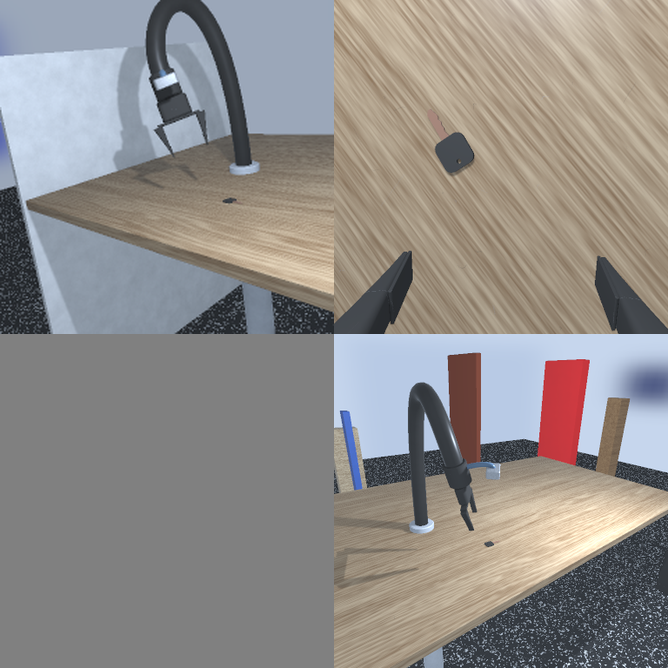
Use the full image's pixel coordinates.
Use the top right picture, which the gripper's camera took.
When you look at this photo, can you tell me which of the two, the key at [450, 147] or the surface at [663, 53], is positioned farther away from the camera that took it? The key at [450, 147] lies farther out.
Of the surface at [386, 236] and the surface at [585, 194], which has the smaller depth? The surface at [585, 194] is closer to the camera.
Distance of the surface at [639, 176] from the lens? 26.9 centimeters, roughly.
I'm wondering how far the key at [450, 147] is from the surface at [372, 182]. Somewhere around 8.2 centimeters.
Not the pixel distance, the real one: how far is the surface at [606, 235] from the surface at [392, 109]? Somewhere around 20.3 centimeters.
